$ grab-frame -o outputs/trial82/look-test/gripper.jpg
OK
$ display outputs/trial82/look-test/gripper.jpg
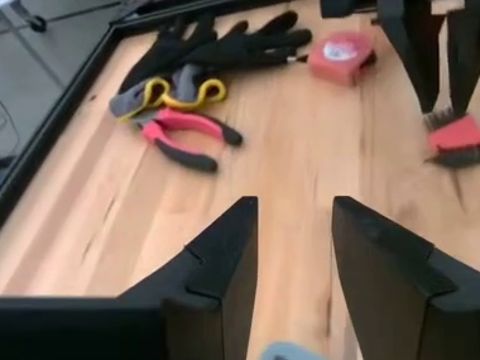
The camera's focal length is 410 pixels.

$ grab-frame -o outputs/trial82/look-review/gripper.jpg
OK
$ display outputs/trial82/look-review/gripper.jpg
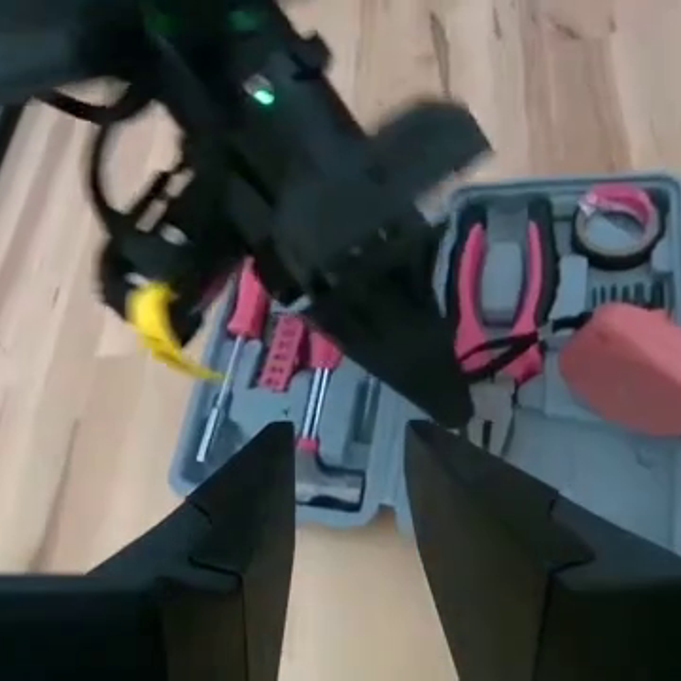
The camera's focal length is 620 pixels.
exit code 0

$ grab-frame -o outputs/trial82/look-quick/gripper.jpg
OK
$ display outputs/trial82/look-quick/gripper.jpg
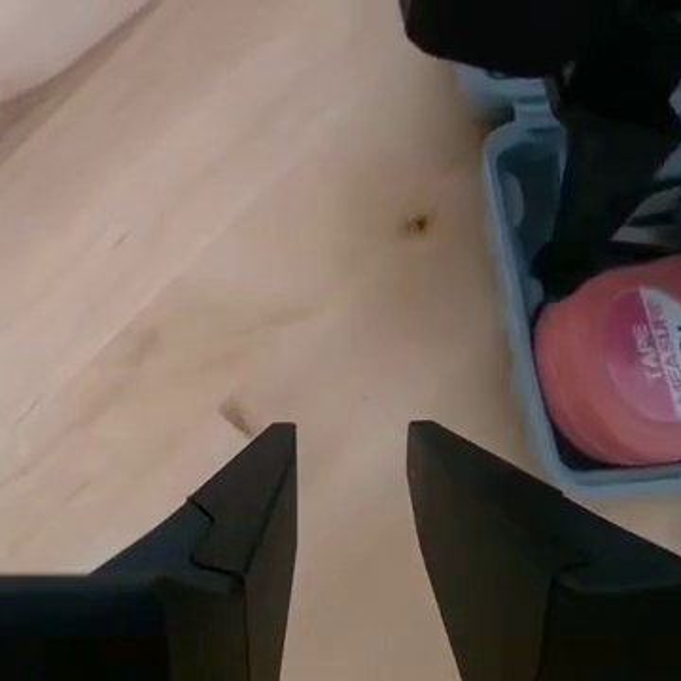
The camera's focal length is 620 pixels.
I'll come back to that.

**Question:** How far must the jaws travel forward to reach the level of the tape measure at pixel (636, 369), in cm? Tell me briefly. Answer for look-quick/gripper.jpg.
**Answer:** About 7.3 cm.

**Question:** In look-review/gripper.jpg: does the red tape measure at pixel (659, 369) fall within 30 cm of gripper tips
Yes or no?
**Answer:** yes

